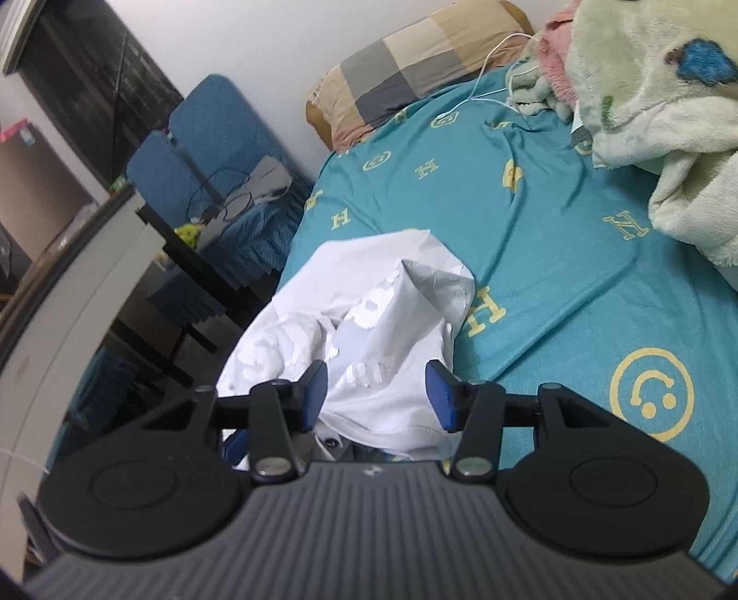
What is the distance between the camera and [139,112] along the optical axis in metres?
1.250

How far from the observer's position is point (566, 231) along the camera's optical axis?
0.335 metres

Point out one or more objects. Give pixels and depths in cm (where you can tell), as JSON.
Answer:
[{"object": "blue padded chair", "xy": [217, 152], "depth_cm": 126.3}, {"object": "pale green fleece blanket", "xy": [655, 92]}, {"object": "bed", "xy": [553, 258], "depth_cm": 31.9}, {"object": "checked pillow", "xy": [415, 60], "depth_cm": 83.7}, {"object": "thin white cable", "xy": [479, 76]}, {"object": "white garment", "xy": [369, 323]}]

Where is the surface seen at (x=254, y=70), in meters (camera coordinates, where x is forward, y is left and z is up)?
(1.093, 0.474, 0.846)

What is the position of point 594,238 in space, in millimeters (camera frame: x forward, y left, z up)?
(312, -233, 52)

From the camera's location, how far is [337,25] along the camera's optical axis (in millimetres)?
960

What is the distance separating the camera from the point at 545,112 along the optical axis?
21.81 inches

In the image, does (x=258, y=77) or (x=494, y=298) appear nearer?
(x=494, y=298)

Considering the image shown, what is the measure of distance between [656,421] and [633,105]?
0.270 metres

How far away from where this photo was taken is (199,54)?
40.47 inches

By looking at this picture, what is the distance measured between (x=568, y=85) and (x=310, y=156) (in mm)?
1120

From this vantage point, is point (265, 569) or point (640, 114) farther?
point (640, 114)

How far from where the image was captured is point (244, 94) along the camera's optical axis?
1164 mm

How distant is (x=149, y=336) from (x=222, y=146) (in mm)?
982

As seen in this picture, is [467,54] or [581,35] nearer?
[581,35]

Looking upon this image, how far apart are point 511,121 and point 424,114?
0.285 m

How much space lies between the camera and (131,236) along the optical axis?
693mm

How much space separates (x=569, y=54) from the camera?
294mm
